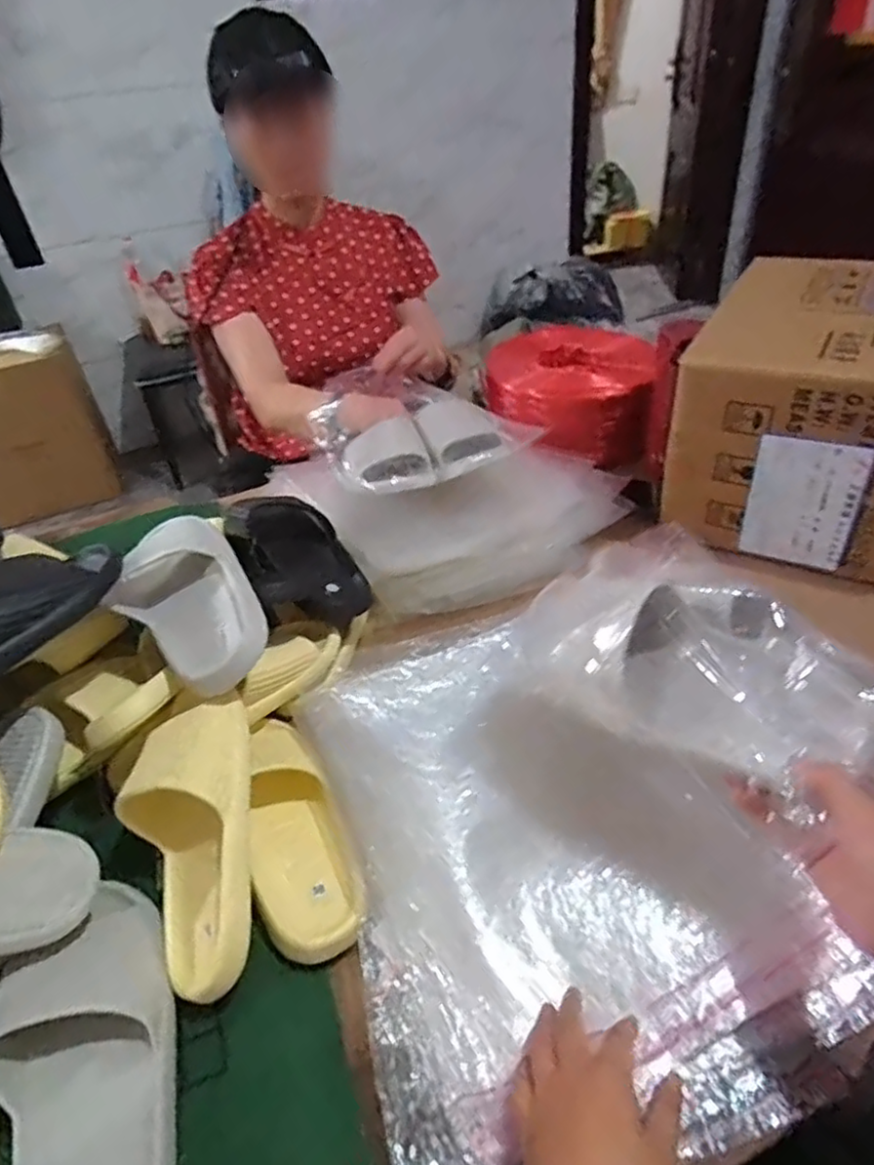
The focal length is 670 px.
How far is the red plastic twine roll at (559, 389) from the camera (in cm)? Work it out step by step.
Opposite edges: (483, 385), (654, 385)
Physical size across the line of sight ≈ 26.2 cm
Apparent size = 654 − 483 = 171 px
Depth = focal length × physical size ÷ apparent size = 670 × 26.2 ÷ 171 = 102.7 cm
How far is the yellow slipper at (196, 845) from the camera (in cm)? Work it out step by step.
Opposite edges: (192, 697), (192, 1004)
Physical size across the line of sight ≈ 24.0 cm
Apparent size = 1004 − 697 = 307 px
Depth = focal length × physical size ÷ apparent size = 670 × 24.0 ÷ 307 = 52.4 cm
